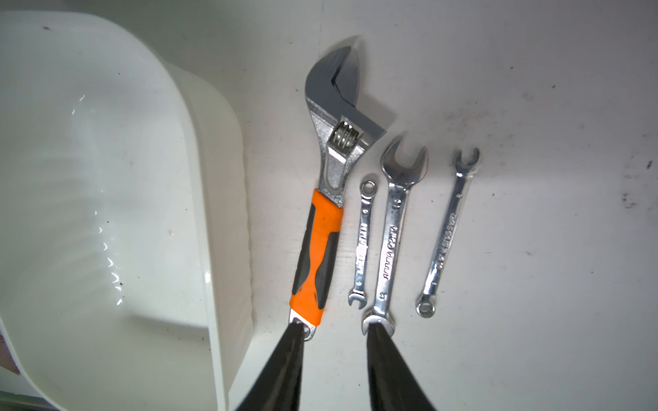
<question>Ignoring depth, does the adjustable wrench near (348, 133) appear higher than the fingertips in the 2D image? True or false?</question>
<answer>true</answer>
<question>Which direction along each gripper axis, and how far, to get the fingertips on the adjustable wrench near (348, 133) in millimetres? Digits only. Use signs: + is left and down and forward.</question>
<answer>(-10, -61, 82)</answer>
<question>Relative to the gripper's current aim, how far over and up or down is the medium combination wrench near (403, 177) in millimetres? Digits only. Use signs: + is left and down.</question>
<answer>(-47, -35)</answer>
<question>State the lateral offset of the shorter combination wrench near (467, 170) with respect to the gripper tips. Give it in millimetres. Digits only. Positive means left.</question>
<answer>-87</answer>
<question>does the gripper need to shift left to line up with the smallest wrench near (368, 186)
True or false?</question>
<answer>false</answer>
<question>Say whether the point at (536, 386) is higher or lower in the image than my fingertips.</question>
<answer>lower</answer>
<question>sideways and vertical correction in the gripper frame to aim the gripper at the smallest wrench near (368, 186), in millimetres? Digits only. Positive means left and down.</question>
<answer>(-26, -27)</answer>
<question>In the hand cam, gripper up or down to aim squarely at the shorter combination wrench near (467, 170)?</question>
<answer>up</answer>
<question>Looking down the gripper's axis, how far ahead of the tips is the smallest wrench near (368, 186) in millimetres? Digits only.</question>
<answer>85</answer>
